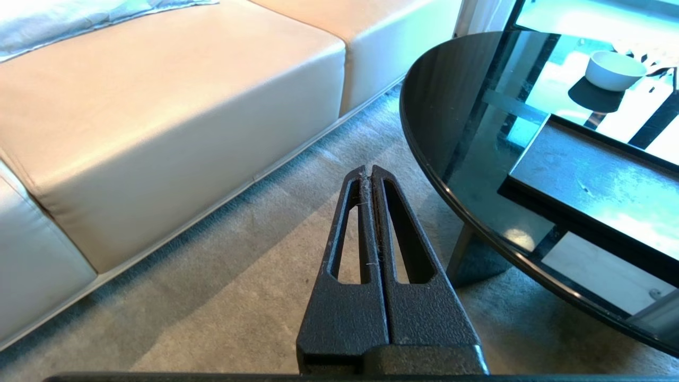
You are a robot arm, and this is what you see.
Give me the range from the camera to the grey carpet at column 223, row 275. 89.3 cm
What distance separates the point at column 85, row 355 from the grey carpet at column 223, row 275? 32.2 cm
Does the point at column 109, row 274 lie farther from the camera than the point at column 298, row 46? no
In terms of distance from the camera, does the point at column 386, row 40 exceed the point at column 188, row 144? yes
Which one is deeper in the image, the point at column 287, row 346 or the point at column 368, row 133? the point at column 368, row 133
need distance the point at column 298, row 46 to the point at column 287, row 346 73.1 cm
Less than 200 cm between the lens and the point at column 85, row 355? yes
